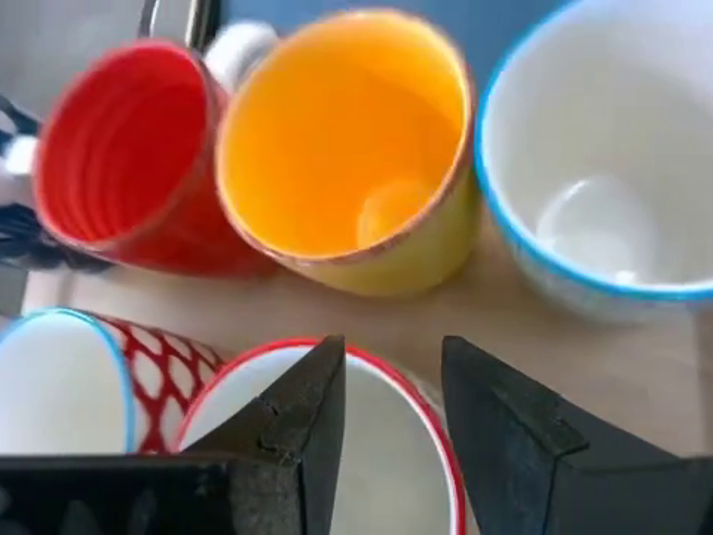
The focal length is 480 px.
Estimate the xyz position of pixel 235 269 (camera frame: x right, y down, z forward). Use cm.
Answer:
(-5.6, 0.1, 22.2)

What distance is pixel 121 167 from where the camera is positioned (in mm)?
218

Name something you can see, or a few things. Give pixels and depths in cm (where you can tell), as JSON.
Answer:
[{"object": "blue-rimmed white mug", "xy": [643, 149], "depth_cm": 17.1}, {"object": "red-rimmed mug", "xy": [386, 448]}]

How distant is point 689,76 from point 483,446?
0.414 feet

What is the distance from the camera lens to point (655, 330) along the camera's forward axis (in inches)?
7.53

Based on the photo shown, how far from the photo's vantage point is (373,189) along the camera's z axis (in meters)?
0.22

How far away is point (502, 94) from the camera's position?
0.424 ft

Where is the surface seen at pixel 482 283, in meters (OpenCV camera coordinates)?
(0.058, 0.007, 0.222)

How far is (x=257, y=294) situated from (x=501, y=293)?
0.13m

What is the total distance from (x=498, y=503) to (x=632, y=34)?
0.421 ft

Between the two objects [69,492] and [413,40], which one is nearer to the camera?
[69,492]

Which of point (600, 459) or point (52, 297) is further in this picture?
point (52, 297)

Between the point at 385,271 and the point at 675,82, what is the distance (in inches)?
3.99

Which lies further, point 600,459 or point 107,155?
point 107,155

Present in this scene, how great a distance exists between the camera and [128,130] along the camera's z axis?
21.4 cm

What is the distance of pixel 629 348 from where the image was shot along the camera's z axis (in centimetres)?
19.3

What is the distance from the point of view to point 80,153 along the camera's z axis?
0.668 feet

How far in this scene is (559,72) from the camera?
141mm
